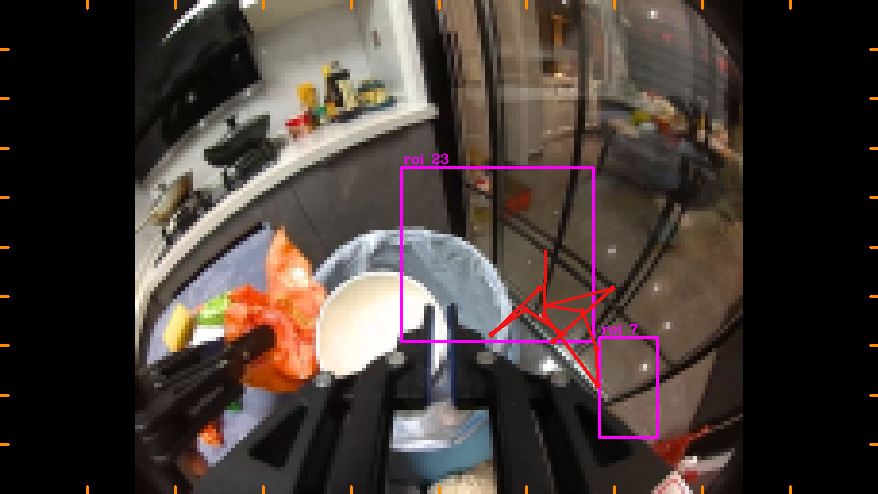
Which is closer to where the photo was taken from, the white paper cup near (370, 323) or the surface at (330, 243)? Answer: the white paper cup near (370, 323)
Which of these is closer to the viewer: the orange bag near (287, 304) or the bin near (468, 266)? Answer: the orange bag
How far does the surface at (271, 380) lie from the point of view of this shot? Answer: approx. 0.122 metres
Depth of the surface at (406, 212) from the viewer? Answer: approx. 0.894 metres
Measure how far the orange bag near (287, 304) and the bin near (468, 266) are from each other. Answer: approx. 0.208 metres
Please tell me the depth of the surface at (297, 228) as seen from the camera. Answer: approx. 0.676 metres
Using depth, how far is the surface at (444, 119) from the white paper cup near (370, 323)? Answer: approx. 0.814 metres
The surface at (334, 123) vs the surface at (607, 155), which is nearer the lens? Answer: the surface at (607, 155)
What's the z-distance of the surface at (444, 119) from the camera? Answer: approx. 0.742 metres
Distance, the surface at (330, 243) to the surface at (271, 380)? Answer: approx. 0.724 metres
